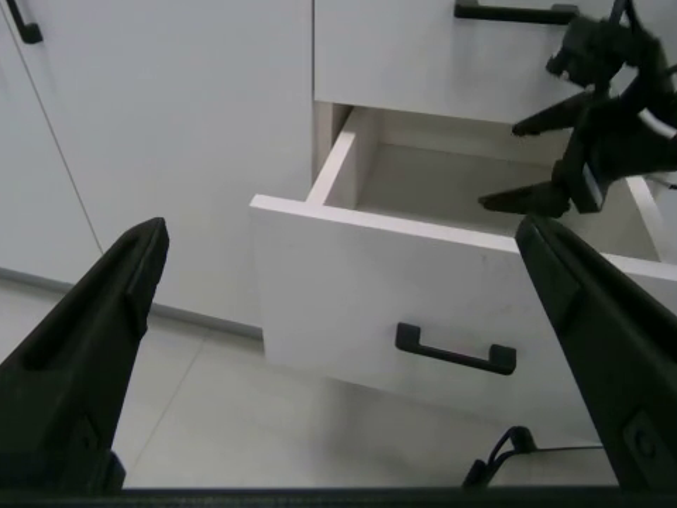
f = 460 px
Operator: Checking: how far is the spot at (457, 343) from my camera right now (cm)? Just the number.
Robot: 41.2
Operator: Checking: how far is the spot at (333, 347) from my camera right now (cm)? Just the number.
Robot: 45.8
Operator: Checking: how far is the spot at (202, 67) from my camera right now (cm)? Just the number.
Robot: 51.6
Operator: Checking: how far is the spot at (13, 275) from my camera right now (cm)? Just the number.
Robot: 94.5
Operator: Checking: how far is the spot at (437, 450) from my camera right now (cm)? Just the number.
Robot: 74.1
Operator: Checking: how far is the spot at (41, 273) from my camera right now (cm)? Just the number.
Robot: 82.8
